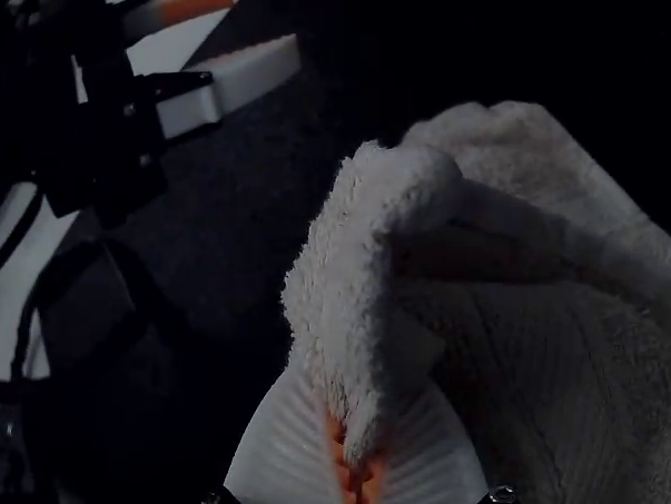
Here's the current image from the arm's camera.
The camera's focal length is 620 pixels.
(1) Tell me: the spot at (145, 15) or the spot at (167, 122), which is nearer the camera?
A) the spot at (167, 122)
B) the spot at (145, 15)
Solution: A
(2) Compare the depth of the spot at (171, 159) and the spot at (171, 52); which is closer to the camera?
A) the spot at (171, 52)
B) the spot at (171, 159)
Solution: B
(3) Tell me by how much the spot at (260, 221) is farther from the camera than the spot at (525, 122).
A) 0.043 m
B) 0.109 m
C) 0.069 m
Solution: B
